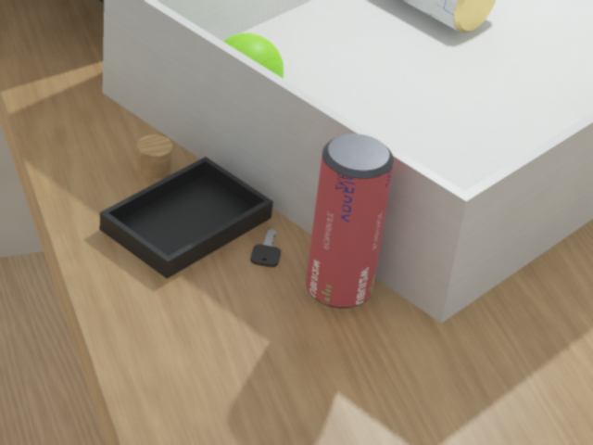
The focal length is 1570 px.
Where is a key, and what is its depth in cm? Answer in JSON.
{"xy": [266, 252], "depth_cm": 125.0}
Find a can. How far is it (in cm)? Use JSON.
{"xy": [348, 220], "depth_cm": 115.2}
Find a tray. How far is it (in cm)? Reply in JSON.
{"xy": [185, 216], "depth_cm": 127.7}
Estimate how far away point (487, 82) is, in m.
1.476
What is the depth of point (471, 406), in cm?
114.1
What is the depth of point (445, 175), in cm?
135.4
